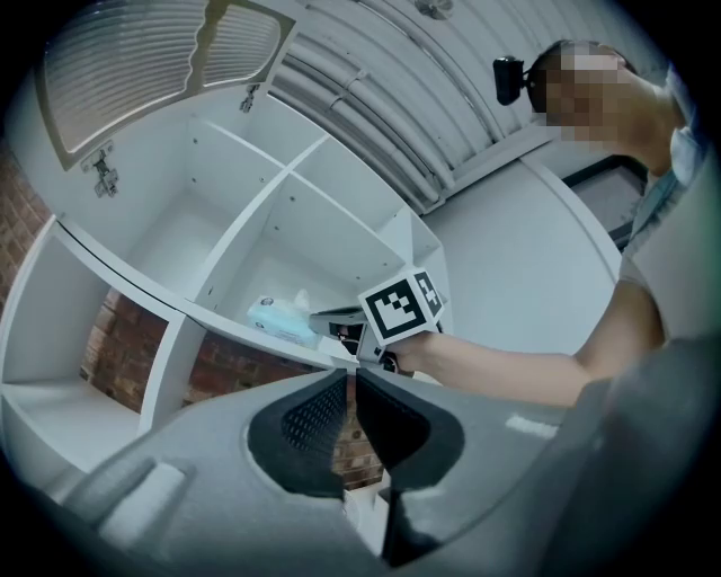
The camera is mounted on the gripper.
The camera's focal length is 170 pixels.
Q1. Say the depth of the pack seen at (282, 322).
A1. 26.8 centimeters

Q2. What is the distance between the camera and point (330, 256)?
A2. 53.5 centimeters

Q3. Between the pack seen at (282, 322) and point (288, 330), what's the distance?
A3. 1.8 centimeters

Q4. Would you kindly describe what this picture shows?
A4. A wide-angle view from a gripper shows a person with a blurred face and a head-mounted device reaching towards a light blue and white item in a white cabinet with another gripper, with brick-patterned surfaces visible nearby.

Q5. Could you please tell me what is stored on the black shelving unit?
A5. The shelving unit is actually white, and a light blue and white item is in one of its compartments.

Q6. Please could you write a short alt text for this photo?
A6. Fisheye view of a person using a hand-held gripper with a black-and-white marker cube at a white cabinet.

